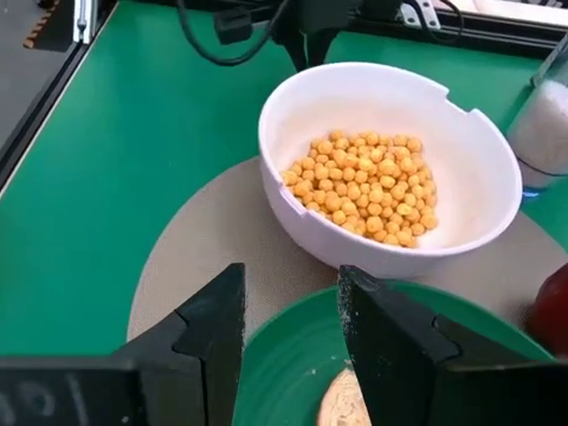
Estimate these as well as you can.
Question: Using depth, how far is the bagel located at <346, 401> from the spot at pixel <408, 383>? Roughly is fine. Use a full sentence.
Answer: The distance from the bagel located at <346, 401> to the spot at pixel <408, 383> is 0.18 meters.

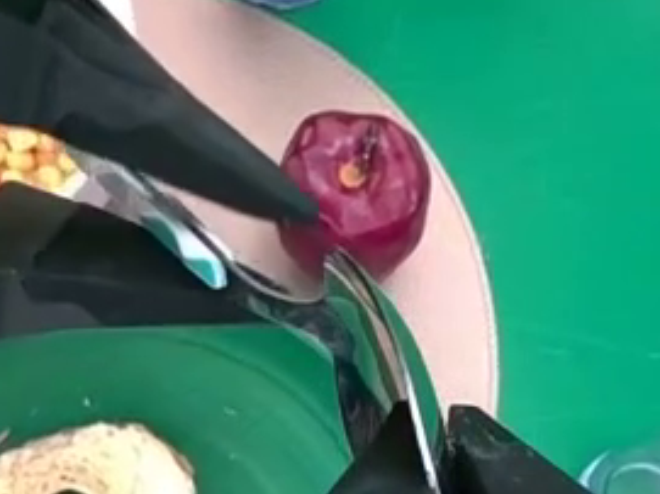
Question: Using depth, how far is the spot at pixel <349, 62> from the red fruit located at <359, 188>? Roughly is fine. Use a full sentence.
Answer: The distance from the spot at pixel <349, 62> to the red fruit located at <359, 188> is 0.13 meters.

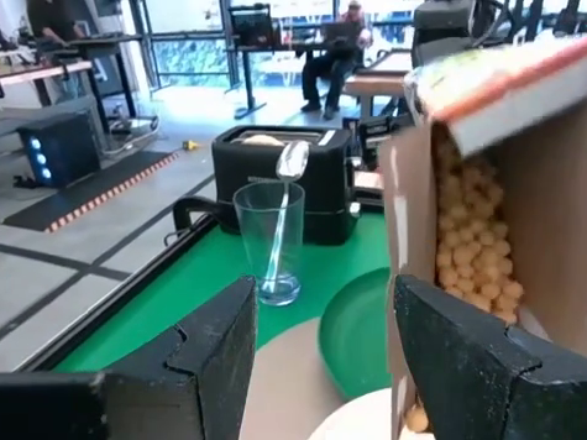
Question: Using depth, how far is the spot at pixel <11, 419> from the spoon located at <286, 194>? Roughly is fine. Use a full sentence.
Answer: The distance from the spot at pixel <11, 419> to the spoon located at <286, 194> is 0.48 meters.

